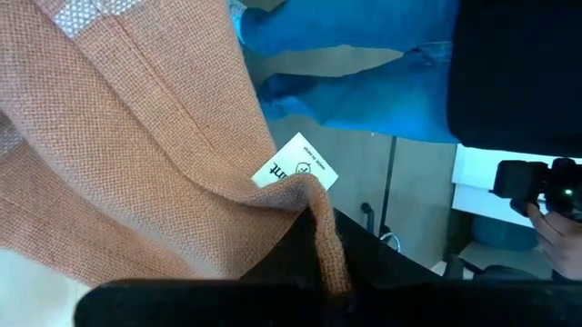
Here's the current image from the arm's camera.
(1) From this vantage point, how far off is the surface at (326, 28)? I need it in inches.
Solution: About 29.1 inches.
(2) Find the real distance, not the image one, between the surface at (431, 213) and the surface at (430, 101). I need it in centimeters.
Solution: About 245.7 centimeters.
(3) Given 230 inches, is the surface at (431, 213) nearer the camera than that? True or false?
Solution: True.
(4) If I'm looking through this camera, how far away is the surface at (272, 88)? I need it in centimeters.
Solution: About 98.4 centimeters.
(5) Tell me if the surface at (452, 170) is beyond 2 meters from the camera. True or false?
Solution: True.
